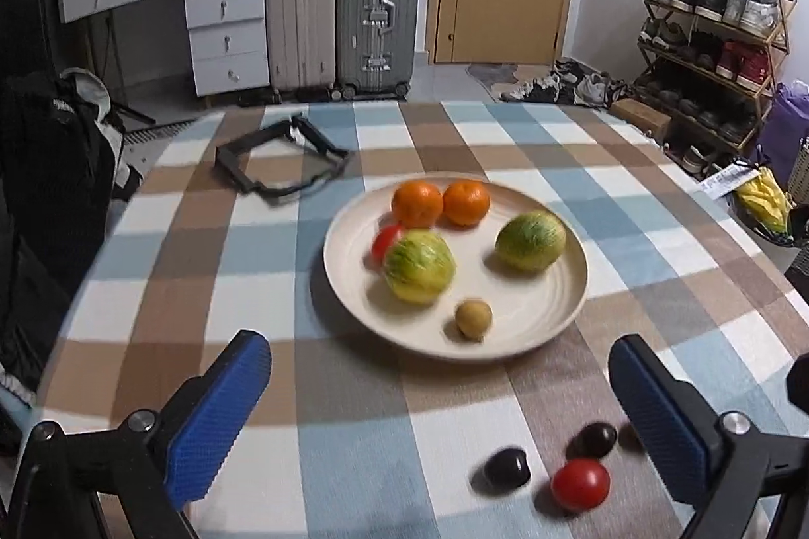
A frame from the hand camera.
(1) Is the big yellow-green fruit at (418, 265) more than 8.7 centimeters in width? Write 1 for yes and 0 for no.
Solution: 0
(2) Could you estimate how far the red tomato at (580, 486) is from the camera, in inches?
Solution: The depth is 7.1 inches.
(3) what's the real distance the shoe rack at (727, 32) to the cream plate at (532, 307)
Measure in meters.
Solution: Looks like 1.855 meters.
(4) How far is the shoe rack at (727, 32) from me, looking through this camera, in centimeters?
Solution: It's 136.5 centimeters away.
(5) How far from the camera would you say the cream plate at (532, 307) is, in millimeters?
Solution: 323 millimeters from the camera.
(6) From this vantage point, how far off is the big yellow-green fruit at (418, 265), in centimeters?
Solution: Roughly 28.7 centimeters.
